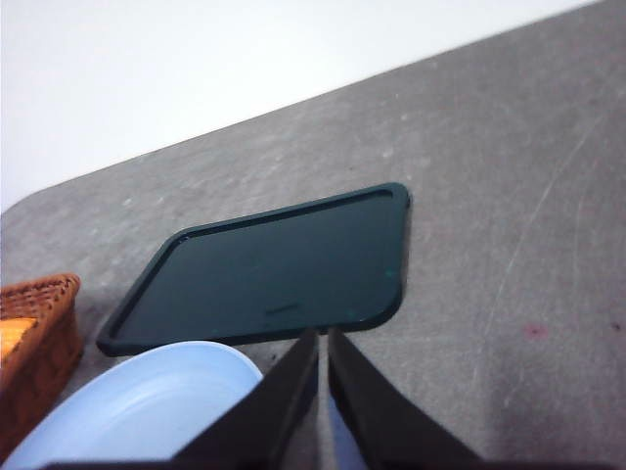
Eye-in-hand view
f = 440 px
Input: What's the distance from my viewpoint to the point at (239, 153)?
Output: 64.7cm
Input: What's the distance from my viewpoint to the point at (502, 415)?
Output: 20.8cm
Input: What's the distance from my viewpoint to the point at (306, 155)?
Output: 54.5cm
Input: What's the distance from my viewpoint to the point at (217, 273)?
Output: 39.2cm
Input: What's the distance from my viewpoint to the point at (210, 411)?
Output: 28.0cm
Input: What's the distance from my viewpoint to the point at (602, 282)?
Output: 24.3cm
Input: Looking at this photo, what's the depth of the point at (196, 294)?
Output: 38.1cm
